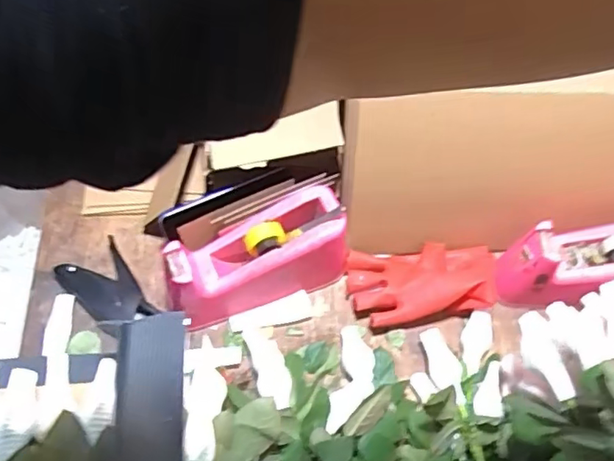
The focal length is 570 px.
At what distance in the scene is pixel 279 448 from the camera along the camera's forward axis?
1.670ft

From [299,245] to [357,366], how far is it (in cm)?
13.9

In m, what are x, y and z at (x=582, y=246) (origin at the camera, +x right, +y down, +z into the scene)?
(0.299, 0.018, 0.615)

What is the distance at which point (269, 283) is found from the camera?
61.2 centimetres

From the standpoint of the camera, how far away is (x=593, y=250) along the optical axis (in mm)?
609

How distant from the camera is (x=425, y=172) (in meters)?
0.599

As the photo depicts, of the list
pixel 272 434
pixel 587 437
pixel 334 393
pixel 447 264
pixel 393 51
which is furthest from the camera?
pixel 447 264

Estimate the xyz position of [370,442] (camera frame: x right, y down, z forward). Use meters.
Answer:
(0.059, 0.198, 0.522)

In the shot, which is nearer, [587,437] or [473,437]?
[587,437]

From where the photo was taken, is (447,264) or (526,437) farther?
(447,264)

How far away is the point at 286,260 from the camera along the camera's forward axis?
0.587 metres

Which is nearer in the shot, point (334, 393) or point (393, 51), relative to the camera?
point (393, 51)

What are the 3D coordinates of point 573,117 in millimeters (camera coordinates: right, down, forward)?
(257, -108, 554)

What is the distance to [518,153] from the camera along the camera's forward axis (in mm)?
583

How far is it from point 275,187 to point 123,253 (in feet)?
0.654

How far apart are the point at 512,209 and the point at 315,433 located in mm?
327

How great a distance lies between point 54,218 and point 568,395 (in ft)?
1.927

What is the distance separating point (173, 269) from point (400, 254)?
0.268m

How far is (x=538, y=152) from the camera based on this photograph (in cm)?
58.3

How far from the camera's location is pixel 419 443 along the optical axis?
1.707 feet

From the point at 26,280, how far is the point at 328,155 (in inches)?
42.08

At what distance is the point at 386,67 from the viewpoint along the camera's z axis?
0.502 ft

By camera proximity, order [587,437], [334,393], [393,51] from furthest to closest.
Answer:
[334,393] > [587,437] > [393,51]
